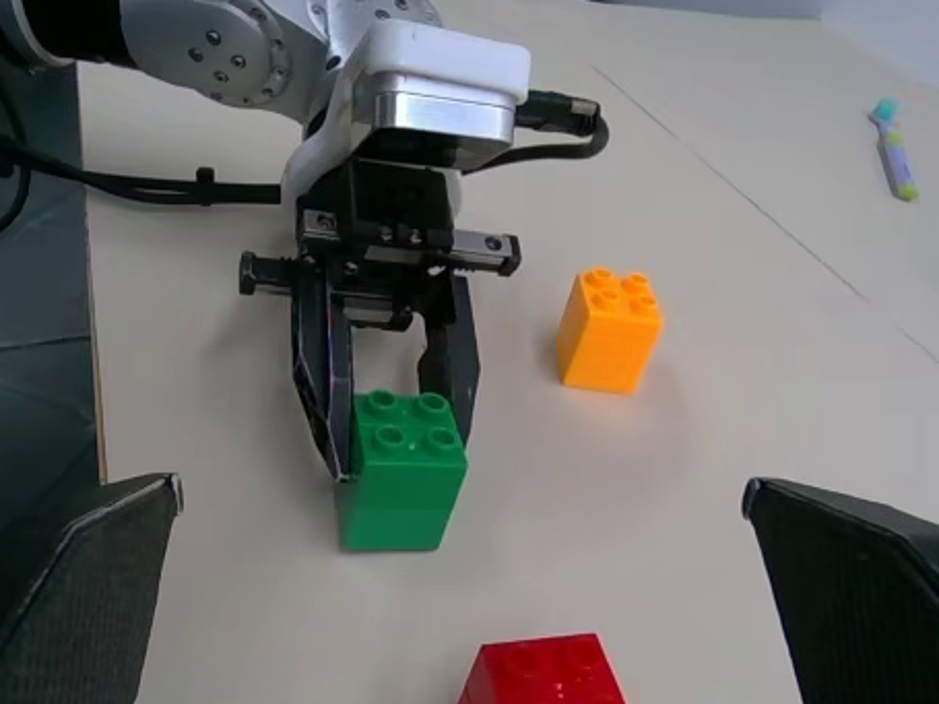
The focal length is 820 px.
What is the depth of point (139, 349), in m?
0.306
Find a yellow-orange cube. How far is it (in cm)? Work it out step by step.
Pixel: (611, 329)
Endpoints: (602, 391), (617, 278)
Size in pixels = √((617 − 602)² + (391 − 278)²) = 114 px
Actual size ≈ 4.5 cm
Depth = focal length × actual size ÷ size in pixels = 820 × 4.5 ÷ 114 = 32.4 cm
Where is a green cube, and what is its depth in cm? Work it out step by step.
Pixel: (409, 455)
Endpoints: (395, 550), (408, 396)
Size in pixels = √((408 − 395)² + (550 − 396)²) = 155 px
Actual size ≈ 4.8 cm
Depth = focal length × actual size ÷ size in pixels = 820 × 4.8 ÷ 155 = 25.4 cm
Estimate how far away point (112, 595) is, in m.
0.081
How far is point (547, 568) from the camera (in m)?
0.263
